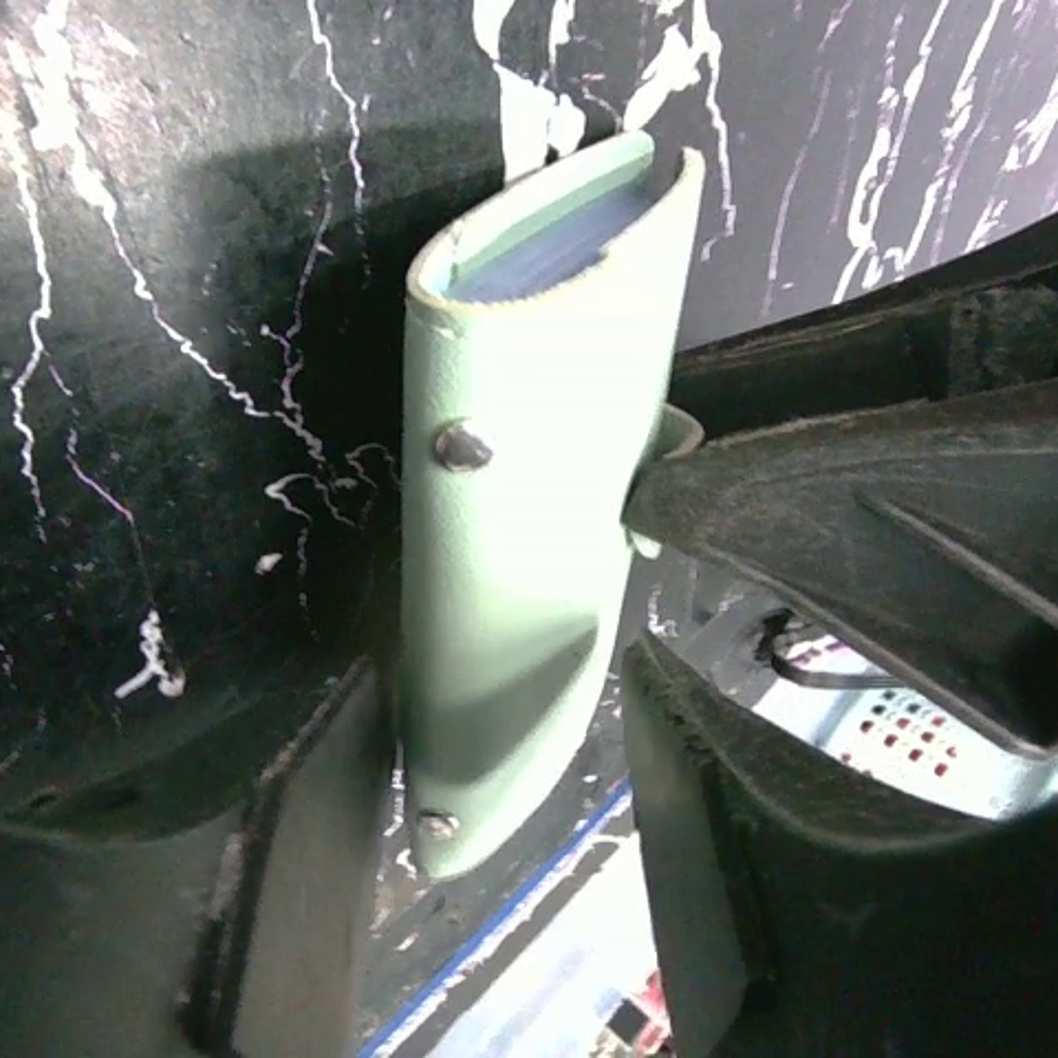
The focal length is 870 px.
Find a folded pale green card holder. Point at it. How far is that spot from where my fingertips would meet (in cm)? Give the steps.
Where the fingertips would meet: pixel (507, 645), depth ≈ 14.9 cm
Folded pale green card holder: pixel (512, 530), depth ≈ 11.0 cm
Ahead = object depth − fingertip depth = 11.0 − 14.9 = -3.9 cm
Right of the fingertips ≈ 0.1 cm
Down from the fingertips ≈ -2.0 cm
Total distance = √(ahead² + right² + down²) = √((-3.9)² + 0.1² + (-2.0)²) = 4.4 cm
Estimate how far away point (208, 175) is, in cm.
8.5
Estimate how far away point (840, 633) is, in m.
0.14
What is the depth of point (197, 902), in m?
0.06
